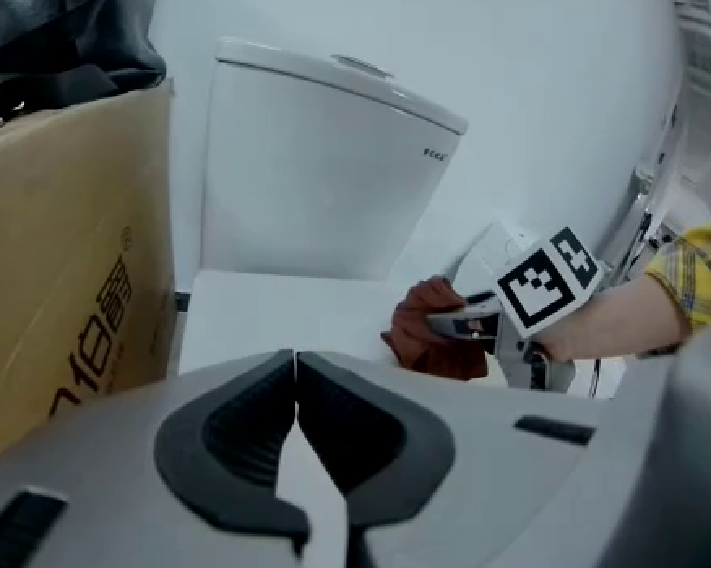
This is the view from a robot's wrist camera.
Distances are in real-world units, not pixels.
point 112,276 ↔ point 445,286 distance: 40.8 cm
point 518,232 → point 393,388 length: 90.7 cm
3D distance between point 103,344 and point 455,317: 40.3 cm
